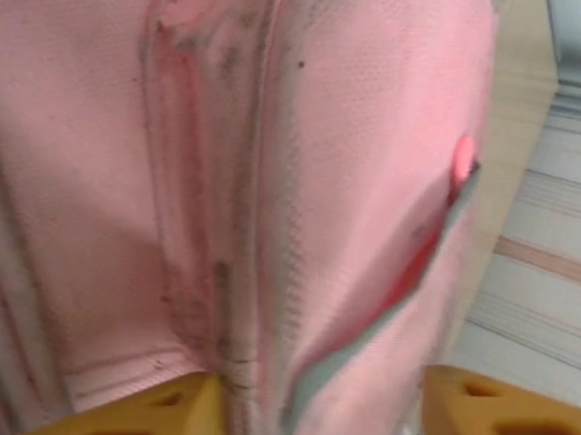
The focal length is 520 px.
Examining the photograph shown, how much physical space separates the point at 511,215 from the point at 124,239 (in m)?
0.728

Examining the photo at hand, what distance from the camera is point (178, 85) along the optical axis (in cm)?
10.2

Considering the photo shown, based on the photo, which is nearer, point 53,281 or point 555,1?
point 53,281

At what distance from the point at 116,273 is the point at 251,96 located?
0.167 ft

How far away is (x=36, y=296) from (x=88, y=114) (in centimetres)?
3.6

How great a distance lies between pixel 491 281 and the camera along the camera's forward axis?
734 mm

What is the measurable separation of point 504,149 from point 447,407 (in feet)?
1.851

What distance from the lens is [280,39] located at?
7.4 cm

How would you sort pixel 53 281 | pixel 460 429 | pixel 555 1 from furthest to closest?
1. pixel 555 1
2. pixel 53 281
3. pixel 460 429

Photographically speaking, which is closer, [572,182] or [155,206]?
[155,206]

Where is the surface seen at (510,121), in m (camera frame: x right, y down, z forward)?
(0.247, -0.108, 0.566)

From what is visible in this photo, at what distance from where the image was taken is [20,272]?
0.316ft

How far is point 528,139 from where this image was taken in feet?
2.157

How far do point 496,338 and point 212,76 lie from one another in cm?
72.5

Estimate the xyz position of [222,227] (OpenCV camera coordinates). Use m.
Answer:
(-0.011, 0.002, 0.084)

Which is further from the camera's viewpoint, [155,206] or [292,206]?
[155,206]

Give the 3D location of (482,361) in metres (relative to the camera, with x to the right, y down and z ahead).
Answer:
(0.269, 0.201, 0.717)

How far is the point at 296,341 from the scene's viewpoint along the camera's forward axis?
0.081 metres

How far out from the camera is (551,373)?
670mm

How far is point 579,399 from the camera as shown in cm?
64.7

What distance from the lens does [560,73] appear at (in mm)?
745

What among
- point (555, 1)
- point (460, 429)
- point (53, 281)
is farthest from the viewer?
point (555, 1)

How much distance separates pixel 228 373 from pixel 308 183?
0.109ft
